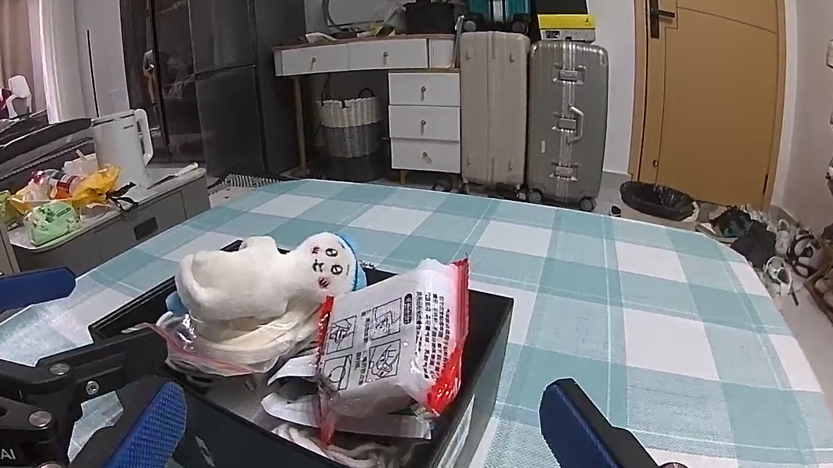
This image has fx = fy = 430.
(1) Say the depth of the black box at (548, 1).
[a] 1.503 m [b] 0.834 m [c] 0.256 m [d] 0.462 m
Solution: [a]
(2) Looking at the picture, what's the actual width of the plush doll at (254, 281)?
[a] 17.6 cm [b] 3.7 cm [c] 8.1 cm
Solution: [b]
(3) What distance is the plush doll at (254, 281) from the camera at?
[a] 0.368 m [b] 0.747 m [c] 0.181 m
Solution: [c]
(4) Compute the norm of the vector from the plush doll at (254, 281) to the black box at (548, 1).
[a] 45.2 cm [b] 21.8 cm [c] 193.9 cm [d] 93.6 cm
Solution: [c]
